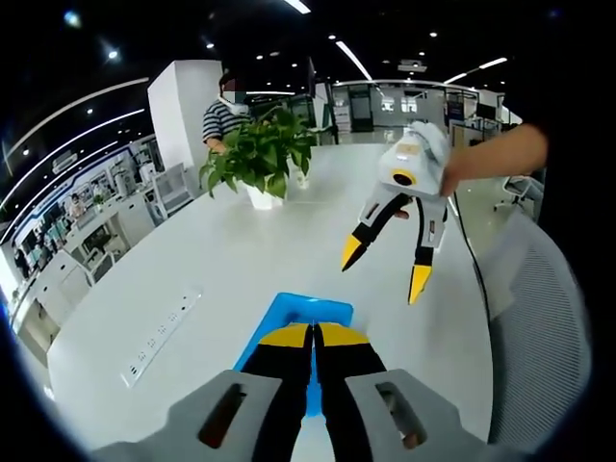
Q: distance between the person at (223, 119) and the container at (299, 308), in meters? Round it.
1.42 meters
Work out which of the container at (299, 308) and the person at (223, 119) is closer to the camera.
the container
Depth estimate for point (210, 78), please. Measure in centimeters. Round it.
235 centimeters
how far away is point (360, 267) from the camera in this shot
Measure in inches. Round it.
16 inches
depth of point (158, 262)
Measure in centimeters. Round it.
52 centimeters
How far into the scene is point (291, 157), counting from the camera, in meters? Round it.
0.59 meters
